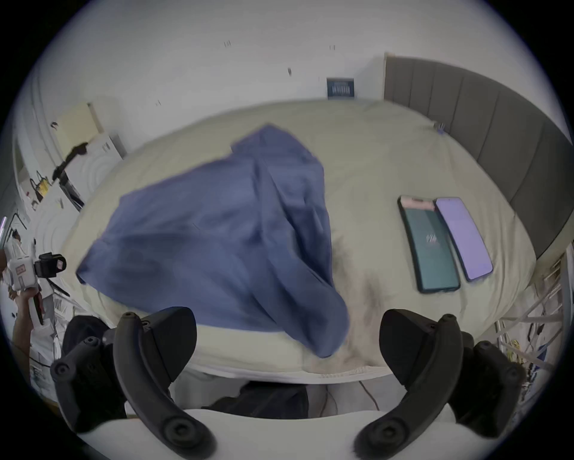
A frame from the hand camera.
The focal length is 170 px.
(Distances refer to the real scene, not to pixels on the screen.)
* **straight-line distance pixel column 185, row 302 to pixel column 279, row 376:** 15.9 cm
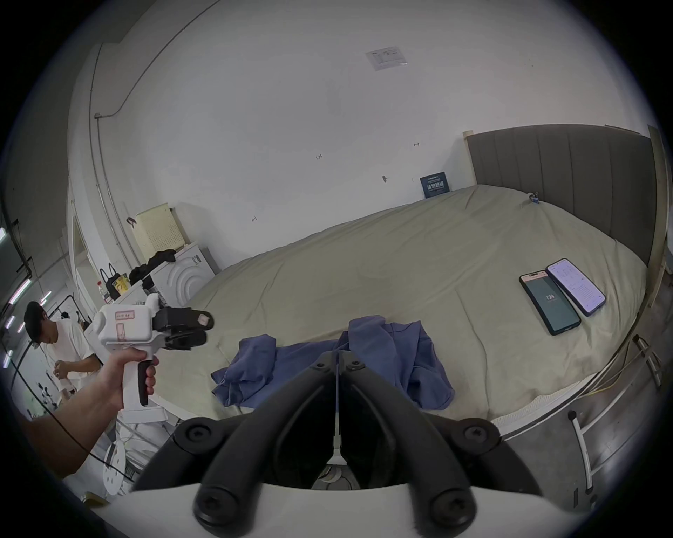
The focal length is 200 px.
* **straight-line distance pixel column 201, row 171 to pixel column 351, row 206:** 126.7 cm
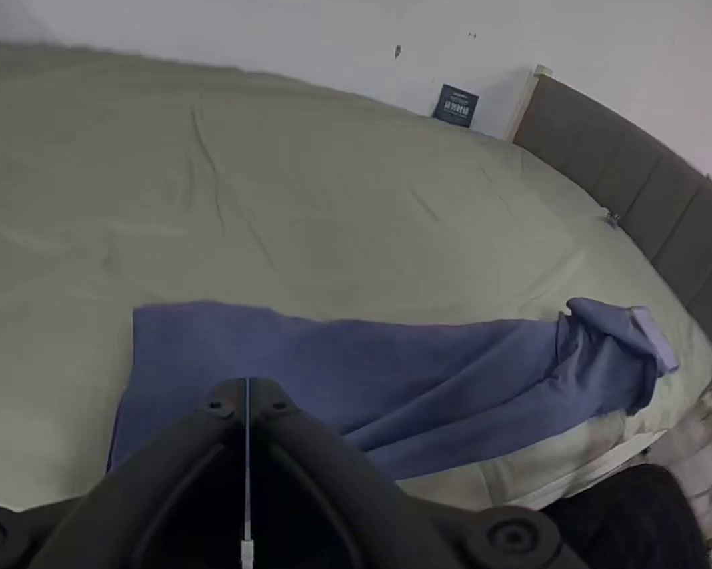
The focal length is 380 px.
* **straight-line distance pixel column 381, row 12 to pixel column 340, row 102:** 42.5 cm
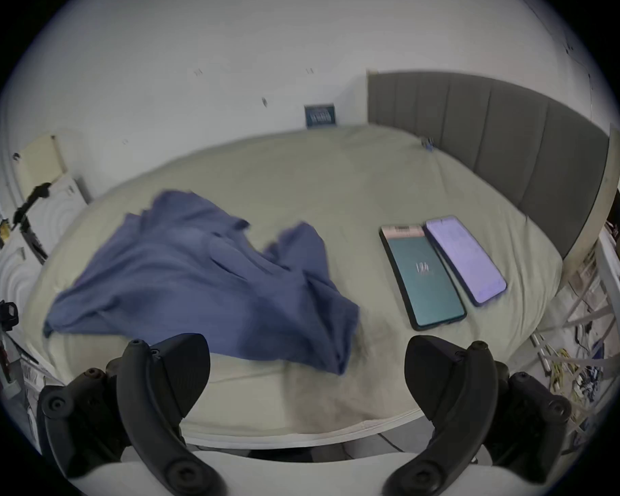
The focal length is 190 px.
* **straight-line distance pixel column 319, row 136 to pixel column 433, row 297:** 70.8 cm
